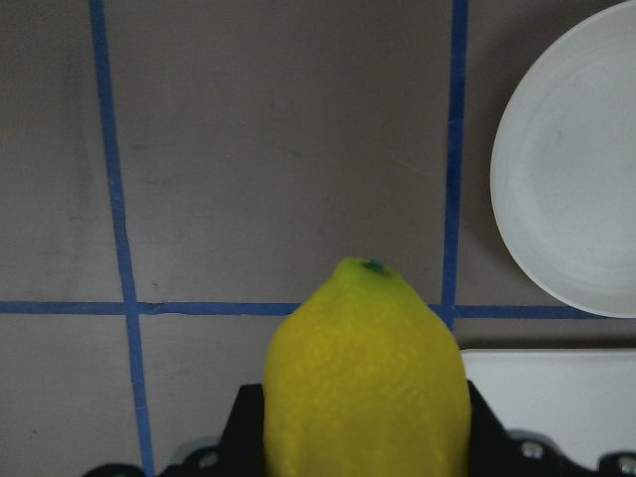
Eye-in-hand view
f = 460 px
Please report the distance between the lens and the surface at [468, 404].
=> 13.2 cm
Please report the distance between the lens and the surface at [317, 427].
=> 12.4 cm
Please report the distance between the lens and the surface at [572, 266].
=> 31.9 cm
